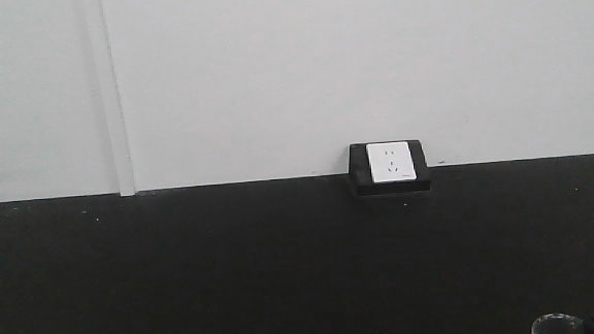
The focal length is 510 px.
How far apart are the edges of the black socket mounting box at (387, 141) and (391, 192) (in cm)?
10.7
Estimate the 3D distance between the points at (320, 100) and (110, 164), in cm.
41.9
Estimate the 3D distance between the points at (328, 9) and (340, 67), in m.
0.111
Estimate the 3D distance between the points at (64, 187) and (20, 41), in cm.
28.5
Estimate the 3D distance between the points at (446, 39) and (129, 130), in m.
0.619
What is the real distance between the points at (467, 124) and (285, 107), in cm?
37.9
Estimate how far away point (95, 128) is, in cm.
94.0
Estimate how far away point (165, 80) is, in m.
0.915
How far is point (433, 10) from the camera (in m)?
0.942
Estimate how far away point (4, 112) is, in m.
0.892
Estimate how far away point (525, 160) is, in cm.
111.1
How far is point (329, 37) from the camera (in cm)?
93.2
